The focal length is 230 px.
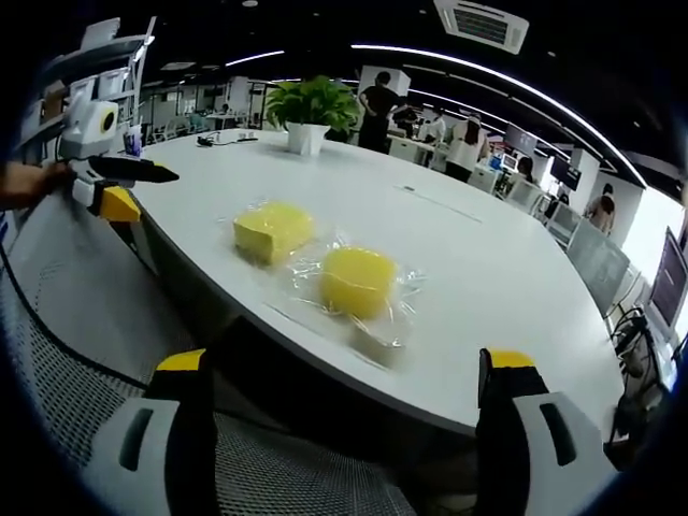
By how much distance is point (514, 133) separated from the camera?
2093mm

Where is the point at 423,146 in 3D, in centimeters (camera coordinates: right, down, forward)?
(108.7, -151.9, 280.3)

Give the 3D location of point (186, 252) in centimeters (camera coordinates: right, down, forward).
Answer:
(-22.2, -0.3, 26.0)

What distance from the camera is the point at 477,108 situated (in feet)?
13.753

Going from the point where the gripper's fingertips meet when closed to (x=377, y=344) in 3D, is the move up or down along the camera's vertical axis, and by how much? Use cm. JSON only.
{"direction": "down", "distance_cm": 3.2}

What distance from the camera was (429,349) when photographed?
0.206 metres

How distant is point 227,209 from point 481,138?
270.8 centimetres

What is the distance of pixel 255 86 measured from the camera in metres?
4.510

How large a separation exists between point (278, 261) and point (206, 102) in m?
7.073

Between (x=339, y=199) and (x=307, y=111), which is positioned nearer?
(x=339, y=199)

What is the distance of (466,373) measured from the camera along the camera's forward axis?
0.604ft

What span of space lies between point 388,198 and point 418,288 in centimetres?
32.2

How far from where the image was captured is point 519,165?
6.502ft

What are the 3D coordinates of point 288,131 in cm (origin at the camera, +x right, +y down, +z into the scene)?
(-22.2, -47.8, 77.0)

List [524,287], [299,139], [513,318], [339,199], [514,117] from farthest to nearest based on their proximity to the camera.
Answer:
[514,117] > [299,139] > [339,199] > [524,287] > [513,318]

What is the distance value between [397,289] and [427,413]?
156mm

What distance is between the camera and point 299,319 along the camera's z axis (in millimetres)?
215

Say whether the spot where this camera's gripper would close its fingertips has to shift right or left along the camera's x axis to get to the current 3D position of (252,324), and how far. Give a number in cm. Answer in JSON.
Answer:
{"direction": "left", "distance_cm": 10.9}

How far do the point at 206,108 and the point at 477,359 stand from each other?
7.308m

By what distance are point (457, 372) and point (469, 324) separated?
0.078 metres

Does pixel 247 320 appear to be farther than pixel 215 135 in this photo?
No

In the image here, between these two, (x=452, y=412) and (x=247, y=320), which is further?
(x=247, y=320)

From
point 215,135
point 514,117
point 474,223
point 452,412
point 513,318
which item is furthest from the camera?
point 514,117

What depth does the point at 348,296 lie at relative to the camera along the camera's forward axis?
0.720 feet

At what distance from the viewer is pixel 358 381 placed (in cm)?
17.2

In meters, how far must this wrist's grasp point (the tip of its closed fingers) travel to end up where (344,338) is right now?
0.084

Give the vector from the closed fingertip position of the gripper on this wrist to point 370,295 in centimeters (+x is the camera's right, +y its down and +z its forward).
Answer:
(1.2, -1.6, 8.7)
